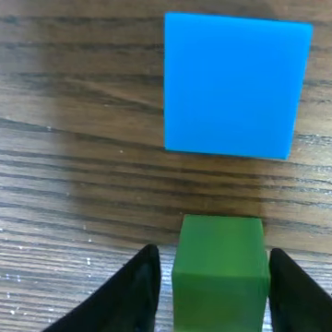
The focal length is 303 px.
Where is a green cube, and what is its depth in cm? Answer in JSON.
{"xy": [219, 267], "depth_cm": 8.0}
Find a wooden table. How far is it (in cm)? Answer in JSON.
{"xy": [10, 184], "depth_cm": 9.8}
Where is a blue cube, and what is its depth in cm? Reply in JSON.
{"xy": [234, 85], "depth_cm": 5.7}
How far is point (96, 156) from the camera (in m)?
0.093
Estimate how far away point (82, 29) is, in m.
0.078
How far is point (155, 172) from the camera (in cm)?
9.5
